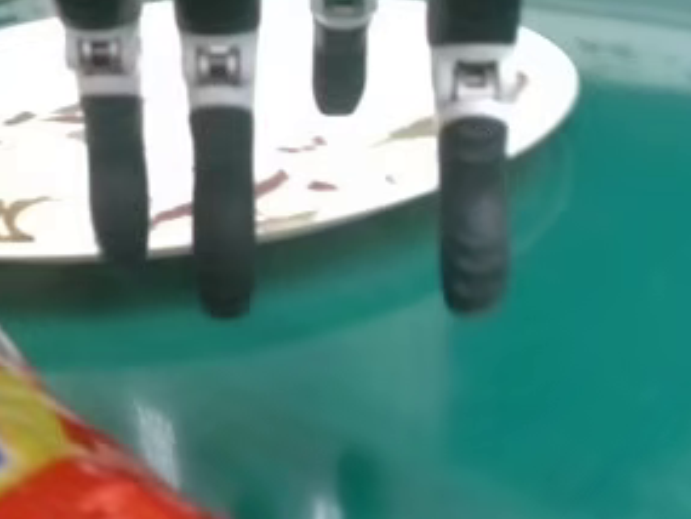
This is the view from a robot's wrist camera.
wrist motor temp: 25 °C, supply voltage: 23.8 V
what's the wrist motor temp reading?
25 °C
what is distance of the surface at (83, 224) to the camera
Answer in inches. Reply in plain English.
Around 9.6 in.
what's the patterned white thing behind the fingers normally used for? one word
serving
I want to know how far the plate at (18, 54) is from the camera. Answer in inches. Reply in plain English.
It's about 15.6 in away.
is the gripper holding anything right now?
no, nothing held
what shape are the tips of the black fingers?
The fingertips are rounded.
